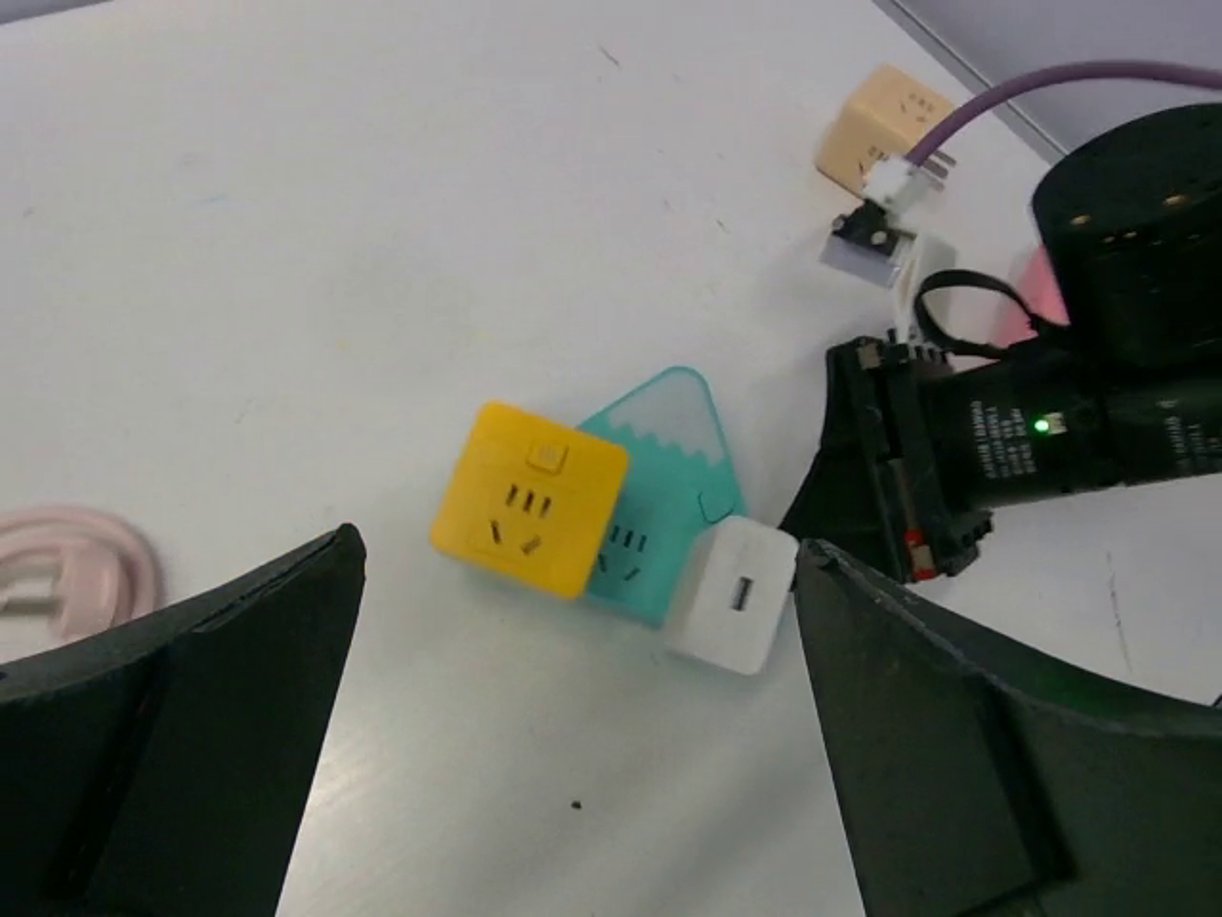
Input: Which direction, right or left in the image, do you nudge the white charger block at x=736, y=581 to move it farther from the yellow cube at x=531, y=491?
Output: right
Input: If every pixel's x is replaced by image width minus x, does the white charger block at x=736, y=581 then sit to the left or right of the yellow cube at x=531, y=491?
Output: left
